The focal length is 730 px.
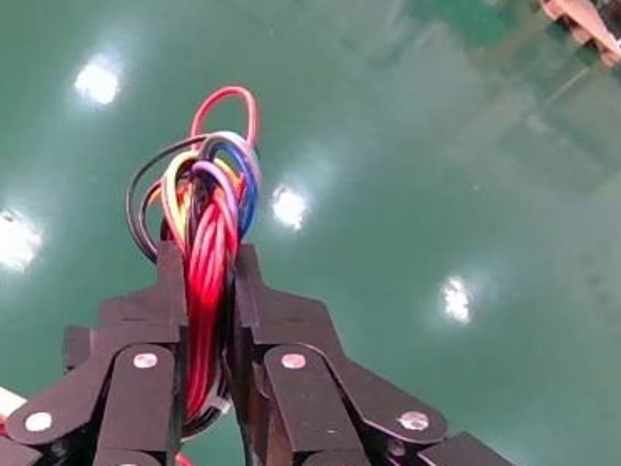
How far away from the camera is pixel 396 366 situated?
2.357 metres

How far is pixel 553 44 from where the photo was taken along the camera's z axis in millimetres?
5478

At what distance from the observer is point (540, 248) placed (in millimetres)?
3481

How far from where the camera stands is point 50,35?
6.994 feet

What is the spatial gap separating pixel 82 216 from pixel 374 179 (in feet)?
4.536

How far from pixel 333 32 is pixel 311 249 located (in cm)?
138.5

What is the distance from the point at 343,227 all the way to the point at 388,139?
2.380ft

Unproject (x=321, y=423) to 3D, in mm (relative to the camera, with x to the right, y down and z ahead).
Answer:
(1, 26, 101)

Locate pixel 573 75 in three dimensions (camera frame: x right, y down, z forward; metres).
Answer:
(1.706, -1.045, 5.349)

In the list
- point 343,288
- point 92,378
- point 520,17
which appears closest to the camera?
point 92,378

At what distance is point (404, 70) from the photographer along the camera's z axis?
367.3 cm

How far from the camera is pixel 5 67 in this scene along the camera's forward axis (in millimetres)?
1934

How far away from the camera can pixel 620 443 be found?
2.947m

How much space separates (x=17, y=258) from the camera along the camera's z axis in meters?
1.615

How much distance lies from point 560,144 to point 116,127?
9.895ft

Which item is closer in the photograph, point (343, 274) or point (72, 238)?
point (72, 238)

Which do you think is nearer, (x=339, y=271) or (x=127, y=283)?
(x=127, y=283)
